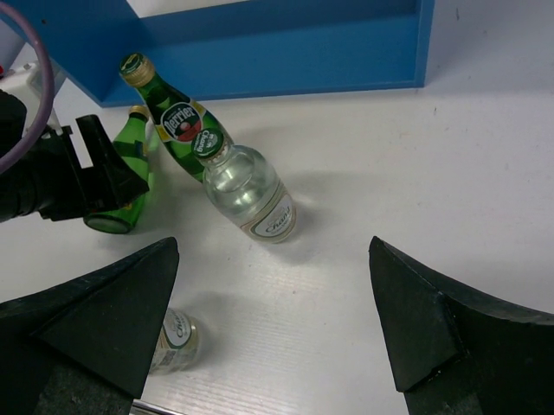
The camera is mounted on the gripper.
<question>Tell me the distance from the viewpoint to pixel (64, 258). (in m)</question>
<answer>0.464 m</answer>
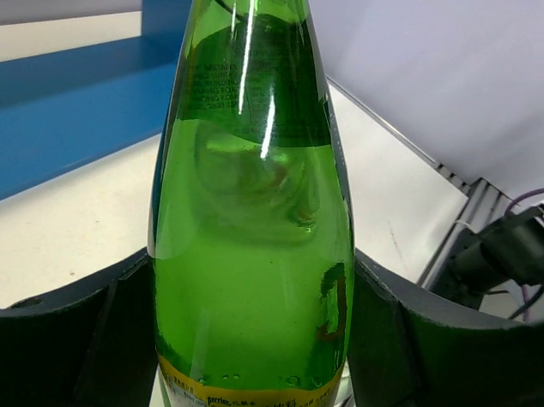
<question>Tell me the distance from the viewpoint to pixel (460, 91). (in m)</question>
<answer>0.649 m</answer>
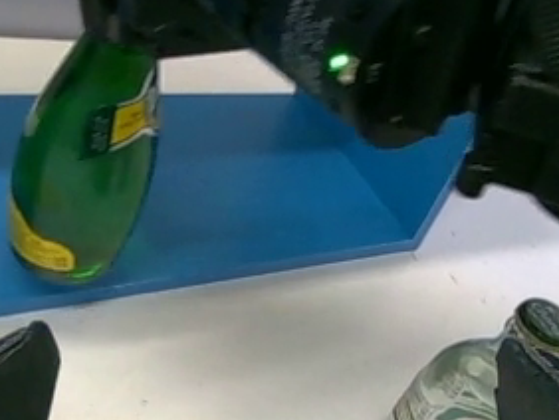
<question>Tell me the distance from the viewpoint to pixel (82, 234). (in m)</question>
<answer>0.392 m</answer>
